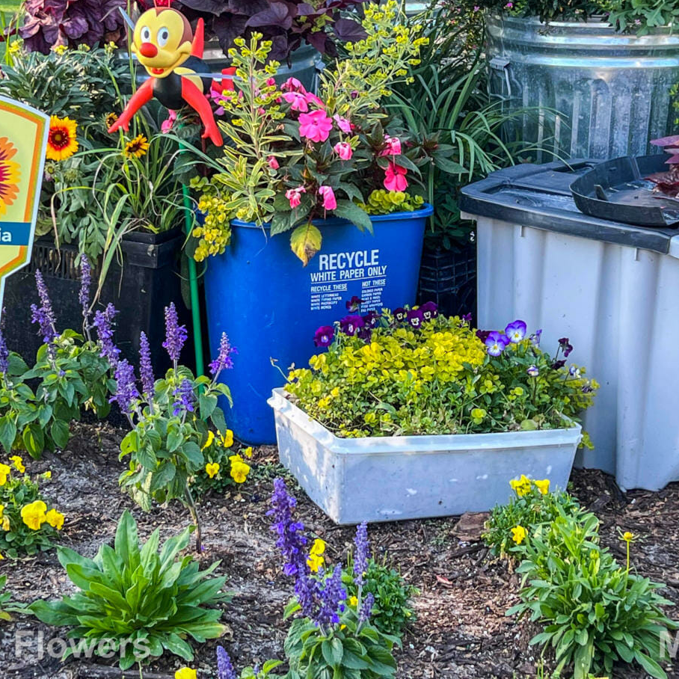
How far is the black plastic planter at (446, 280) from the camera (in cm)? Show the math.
Edges: (471, 242), (471, 318)
True size ≈ 26.2 cm
Apparent size = 318 - 242 = 76 px
Focal length ≈ 1060 px
Depth = focal length * true size / apparent size = 1060 * 26.2 / 76 = 365.4 cm
